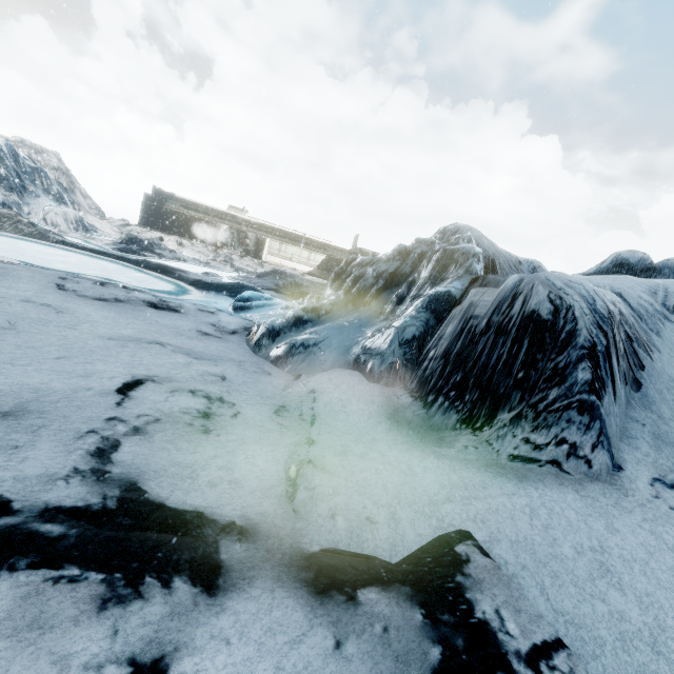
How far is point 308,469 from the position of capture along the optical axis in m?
3.93

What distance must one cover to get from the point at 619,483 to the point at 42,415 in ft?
20.3

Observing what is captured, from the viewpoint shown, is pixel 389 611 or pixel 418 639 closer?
pixel 418 639

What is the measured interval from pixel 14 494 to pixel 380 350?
17.9 feet

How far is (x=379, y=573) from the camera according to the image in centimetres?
266

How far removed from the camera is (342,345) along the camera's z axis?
7.61 m

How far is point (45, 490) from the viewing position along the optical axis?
2623 mm

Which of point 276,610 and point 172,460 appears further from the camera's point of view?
point 172,460

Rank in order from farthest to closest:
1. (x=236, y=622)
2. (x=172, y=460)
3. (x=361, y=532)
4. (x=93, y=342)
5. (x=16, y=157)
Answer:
(x=16, y=157) > (x=93, y=342) > (x=172, y=460) > (x=361, y=532) > (x=236, y=622)

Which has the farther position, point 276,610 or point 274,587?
point 274,587

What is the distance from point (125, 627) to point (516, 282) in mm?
5644

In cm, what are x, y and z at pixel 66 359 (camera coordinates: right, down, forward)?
(-426, 36, 531)

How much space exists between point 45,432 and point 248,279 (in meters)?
22.1

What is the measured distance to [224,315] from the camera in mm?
10812

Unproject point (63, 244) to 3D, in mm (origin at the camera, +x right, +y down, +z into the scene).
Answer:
(-13685, -4614, 16875)

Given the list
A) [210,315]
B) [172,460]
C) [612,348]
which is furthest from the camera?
[210,315]

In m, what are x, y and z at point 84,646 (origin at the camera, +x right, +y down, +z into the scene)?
(-1.26, 1.54, 1.68)

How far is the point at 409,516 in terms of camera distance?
3252 mm

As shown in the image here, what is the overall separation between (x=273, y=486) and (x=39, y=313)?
259 inches

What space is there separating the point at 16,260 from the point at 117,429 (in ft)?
40.2

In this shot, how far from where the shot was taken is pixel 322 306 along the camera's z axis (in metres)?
9.14

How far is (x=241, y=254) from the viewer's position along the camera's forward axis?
38969 mm

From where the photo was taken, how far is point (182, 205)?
43.5 meters
